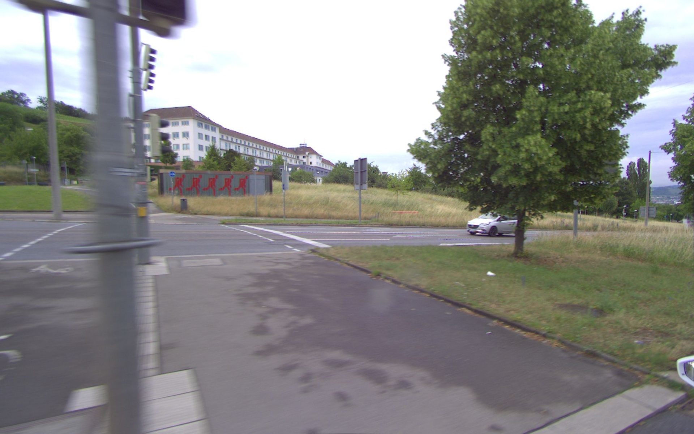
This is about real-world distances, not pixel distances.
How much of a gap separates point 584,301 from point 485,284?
148 cm

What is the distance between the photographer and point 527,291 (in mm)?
6003

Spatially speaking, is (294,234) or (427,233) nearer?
(294,234)

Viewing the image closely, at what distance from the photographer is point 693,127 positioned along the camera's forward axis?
1942 centimetres

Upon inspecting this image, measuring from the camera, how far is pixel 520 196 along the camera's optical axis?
8903 mm

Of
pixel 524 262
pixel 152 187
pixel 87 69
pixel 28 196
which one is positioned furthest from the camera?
pixel 152 187

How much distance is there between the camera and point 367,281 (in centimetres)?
659

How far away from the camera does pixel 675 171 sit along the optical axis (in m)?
19.2

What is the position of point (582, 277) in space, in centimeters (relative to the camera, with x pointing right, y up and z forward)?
(490, -116, 749)

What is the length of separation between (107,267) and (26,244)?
160 inches

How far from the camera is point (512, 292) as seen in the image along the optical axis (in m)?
5.87

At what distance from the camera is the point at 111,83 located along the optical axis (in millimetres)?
1662

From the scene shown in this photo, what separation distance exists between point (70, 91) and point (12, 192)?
36.9 meters

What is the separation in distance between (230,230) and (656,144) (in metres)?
23.6

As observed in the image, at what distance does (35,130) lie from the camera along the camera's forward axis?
2109 inches

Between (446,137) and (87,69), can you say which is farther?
(446,137)

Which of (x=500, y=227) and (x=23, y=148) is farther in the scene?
(x=23, y=148)

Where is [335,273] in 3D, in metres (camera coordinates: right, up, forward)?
(-0.29, -1.03, 7.03)

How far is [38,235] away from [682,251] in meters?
19.0

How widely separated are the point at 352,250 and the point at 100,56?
7922 millimetres

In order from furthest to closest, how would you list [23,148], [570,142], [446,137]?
[23,148] > [446,137] > [570,142]

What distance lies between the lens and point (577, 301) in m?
5.61

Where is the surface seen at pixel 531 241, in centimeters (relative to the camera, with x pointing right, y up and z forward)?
(733, -84, 1435)
